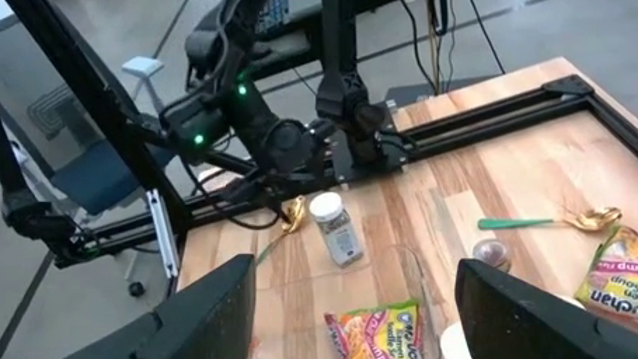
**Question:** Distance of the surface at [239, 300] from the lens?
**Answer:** approximately 9 cm

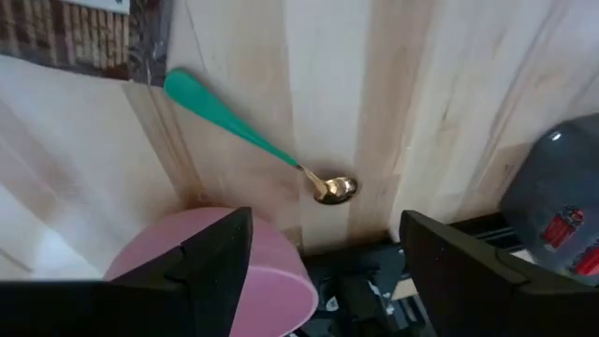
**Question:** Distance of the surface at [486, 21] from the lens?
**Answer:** approximately 18 cm

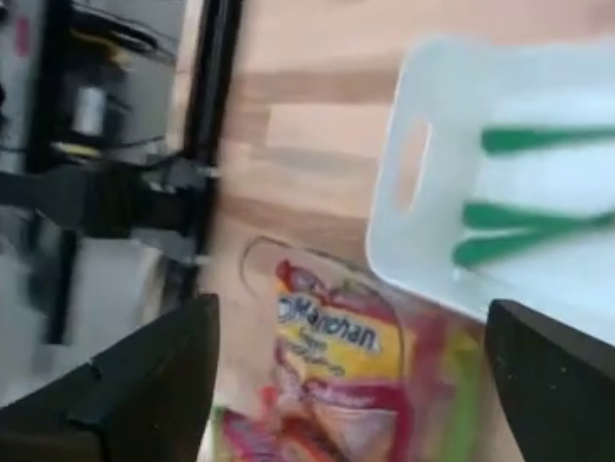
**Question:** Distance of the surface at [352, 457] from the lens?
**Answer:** approximately 33 cm

